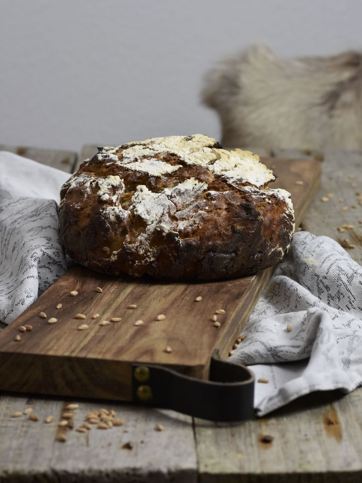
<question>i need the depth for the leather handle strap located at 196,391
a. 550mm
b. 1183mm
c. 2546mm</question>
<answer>a.</answer>
